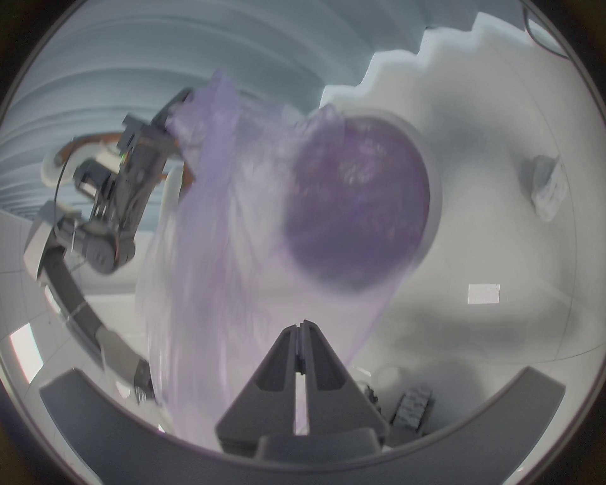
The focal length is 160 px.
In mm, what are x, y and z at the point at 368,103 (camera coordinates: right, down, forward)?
(181, -385, 343)

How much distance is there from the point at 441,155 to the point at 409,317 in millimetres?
353

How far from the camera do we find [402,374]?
0.294m

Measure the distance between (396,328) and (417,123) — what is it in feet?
1.551

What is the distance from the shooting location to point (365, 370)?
381mm

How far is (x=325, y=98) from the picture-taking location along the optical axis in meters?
0.450

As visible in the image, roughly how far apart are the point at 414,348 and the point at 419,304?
0.109 m

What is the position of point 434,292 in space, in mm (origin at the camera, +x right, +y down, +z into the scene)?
(267, 99, 265)

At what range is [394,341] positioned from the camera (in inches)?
12.78

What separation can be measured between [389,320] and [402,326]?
0.036m

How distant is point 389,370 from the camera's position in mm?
324

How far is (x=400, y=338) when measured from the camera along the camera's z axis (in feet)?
1.028

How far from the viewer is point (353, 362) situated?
41.3cm

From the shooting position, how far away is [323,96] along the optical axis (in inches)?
17.85

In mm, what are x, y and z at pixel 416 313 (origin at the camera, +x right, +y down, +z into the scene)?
(247, 150, 290)

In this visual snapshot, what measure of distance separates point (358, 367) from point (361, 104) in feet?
2.503

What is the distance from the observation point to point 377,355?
0.356 metres
